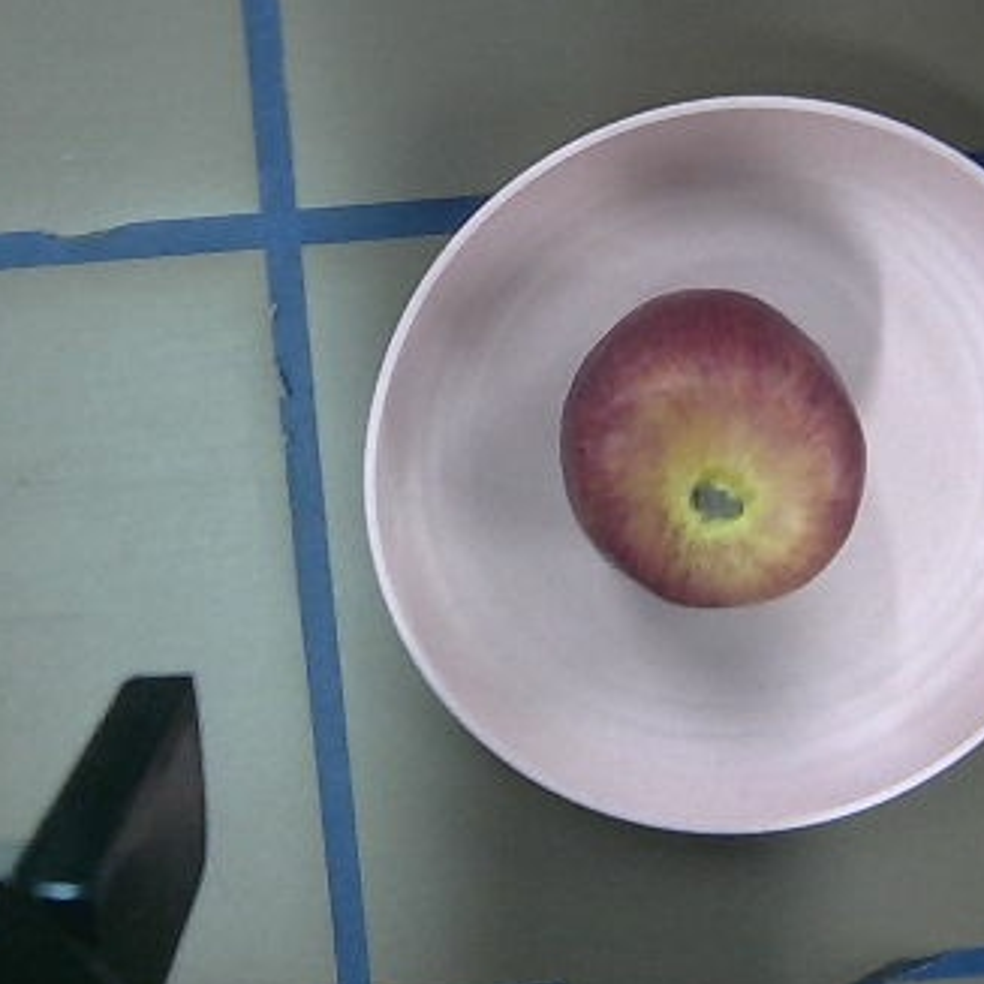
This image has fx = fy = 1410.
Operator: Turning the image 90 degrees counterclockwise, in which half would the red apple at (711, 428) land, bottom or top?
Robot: top
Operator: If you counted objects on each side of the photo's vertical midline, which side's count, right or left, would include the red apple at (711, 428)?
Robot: right
